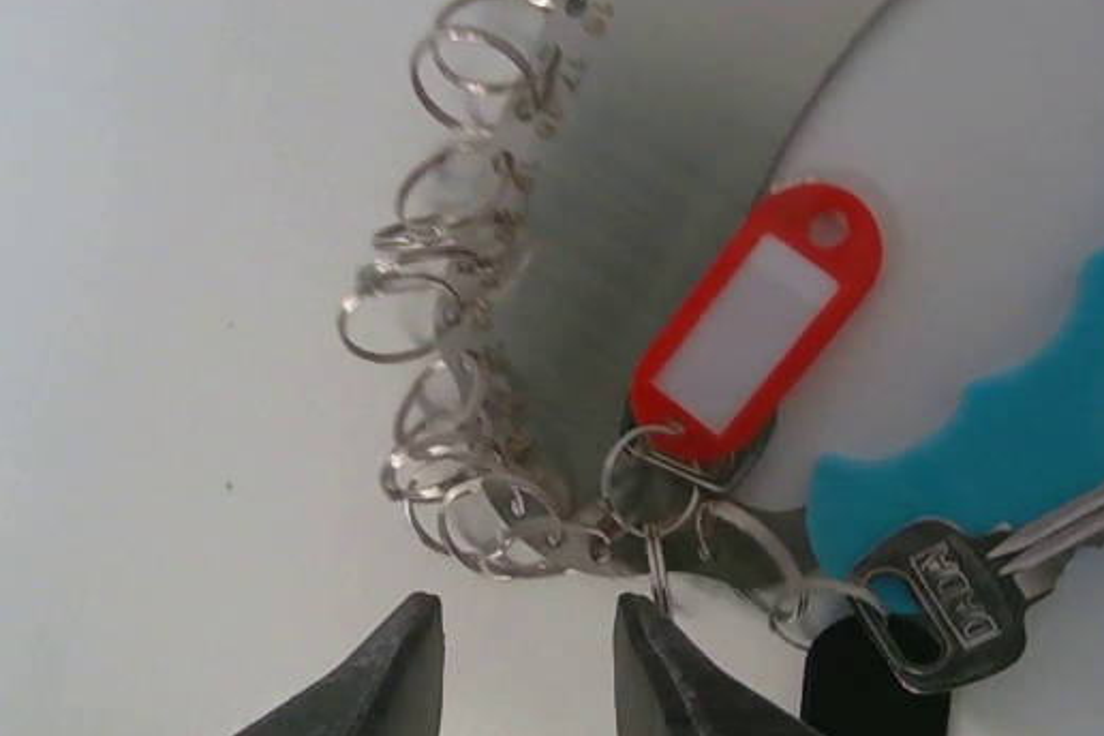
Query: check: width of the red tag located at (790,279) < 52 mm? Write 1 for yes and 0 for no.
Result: 1
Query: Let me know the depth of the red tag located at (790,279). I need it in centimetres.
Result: Somewhere near 14.3 cm.
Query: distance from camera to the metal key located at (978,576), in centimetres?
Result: Roughly 13.5 cm from the viewpoint.
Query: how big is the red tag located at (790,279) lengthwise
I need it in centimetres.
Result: 4.9 cm, roughly.
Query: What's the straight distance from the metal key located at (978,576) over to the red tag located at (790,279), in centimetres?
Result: My estimate is 5.3 cm.
